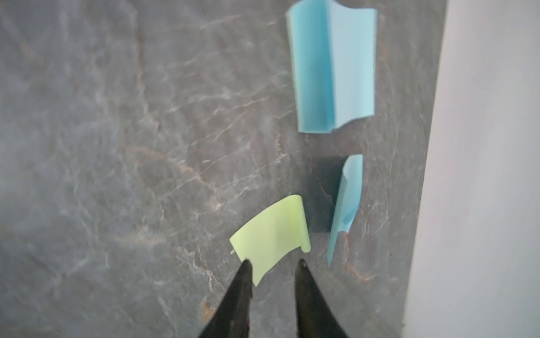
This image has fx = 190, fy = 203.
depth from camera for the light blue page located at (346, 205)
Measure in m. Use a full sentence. The light blue page located at (346, 205) has a depth from the camera of 0.191 m.
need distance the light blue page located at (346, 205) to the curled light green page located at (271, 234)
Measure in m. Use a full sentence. Going straight from the light blue page located at (346, 205) to the curled light green page located at (271, 234) covers 0.084 m.
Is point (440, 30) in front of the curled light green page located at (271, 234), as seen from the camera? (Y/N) N.
